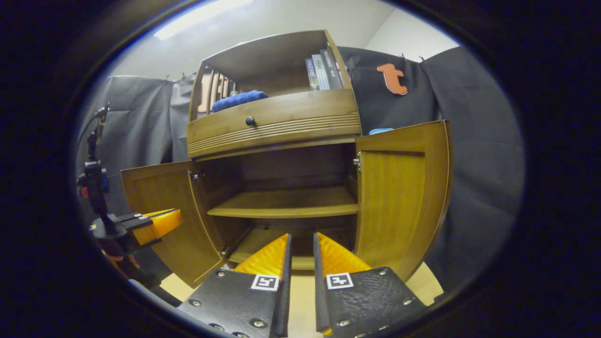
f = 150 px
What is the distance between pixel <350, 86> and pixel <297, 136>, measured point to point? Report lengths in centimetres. 23.2 cm
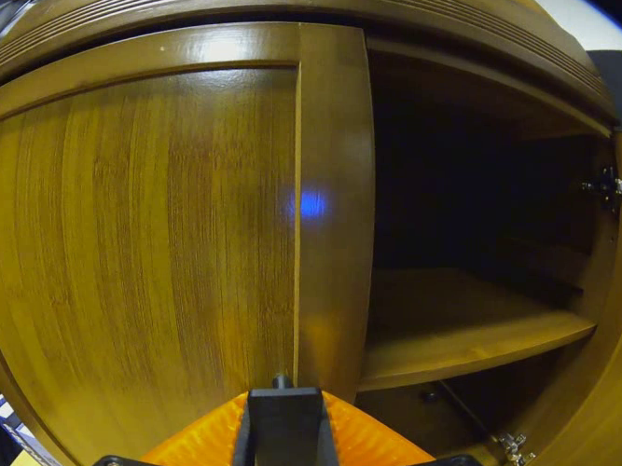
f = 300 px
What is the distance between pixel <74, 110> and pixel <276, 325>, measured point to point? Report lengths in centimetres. 15.5 cm
